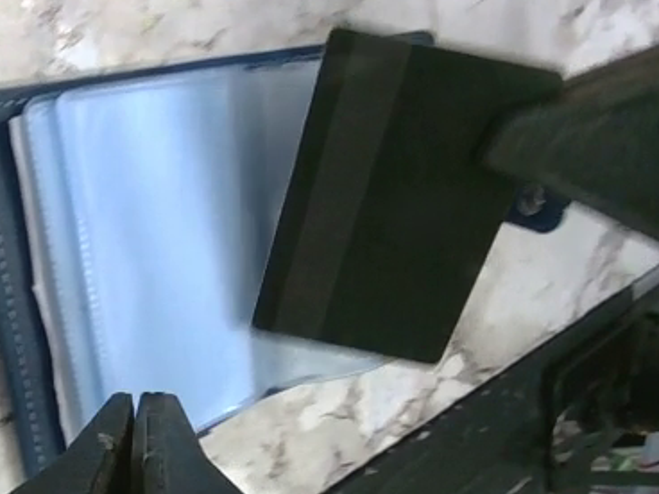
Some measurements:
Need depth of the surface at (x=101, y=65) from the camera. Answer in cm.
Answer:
18.5 cm.
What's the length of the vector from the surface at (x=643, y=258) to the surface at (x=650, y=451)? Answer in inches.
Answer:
4.7 in.
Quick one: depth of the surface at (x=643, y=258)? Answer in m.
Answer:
0.481 m.
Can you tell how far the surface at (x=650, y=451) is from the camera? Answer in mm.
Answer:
503 mm.
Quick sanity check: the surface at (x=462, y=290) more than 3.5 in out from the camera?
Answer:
Yep.
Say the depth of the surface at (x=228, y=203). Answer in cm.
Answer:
20.9 cm.
